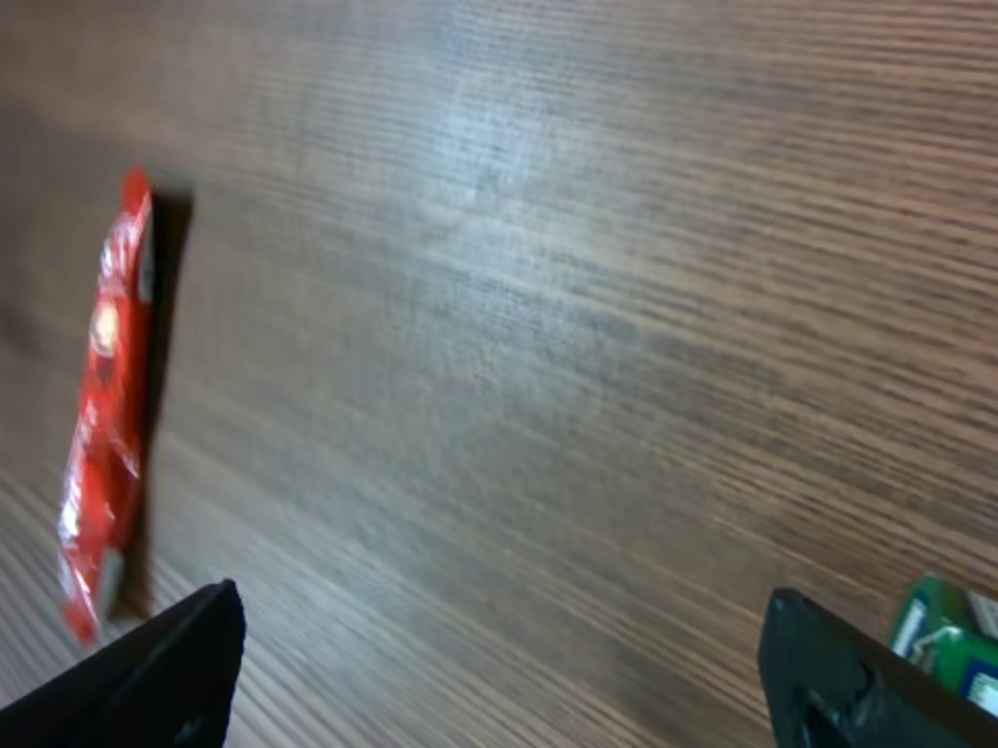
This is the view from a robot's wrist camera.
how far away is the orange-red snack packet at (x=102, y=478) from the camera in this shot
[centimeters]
Roughly 21.5 centimeters from the viewpoint.
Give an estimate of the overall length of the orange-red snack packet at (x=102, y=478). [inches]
I make the orange-red snack packet at (x=102, y=478) about 6.0 inches.
